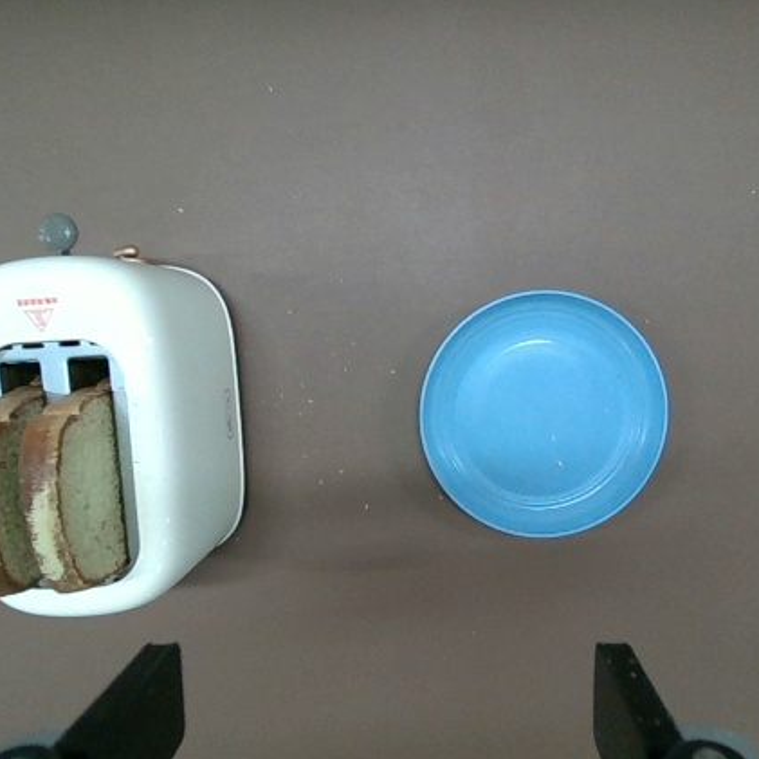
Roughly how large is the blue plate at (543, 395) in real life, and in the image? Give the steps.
Real size ≈ 19.8 cm
Edge pixels: (420, 413), (667, 413)
Apparent size = 667 - 420 = 247 px
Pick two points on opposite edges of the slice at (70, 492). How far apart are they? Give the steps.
Real size ≈ 10.4 cm
Edge pixels: (61, 398), (81, 588)
Apparent size = sqrt((81 - 61)^2 + (588 - 398)^2) = 191 px
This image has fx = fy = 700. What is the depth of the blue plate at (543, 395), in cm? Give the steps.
Depth = focal length * real size / apparent size = 700 * 19.8 / 247 = 56.1 cm
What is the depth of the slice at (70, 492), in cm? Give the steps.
Depth = focal length * real size / apparent size = 700 * 10.4 / 191 = 38.1 cm
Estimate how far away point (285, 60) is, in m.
0.552
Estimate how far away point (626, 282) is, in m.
0.572
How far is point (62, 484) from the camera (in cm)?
36.1
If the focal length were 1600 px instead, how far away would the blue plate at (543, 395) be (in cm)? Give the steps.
Depth = focal length * real size / apparent size = 1600 * 19.8 / 247 = 128.3 cm
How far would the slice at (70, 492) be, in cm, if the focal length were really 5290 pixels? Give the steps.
Depth = focal length * real size / apparent size = 5290 * 10.4 / 191 = 288.0 cm
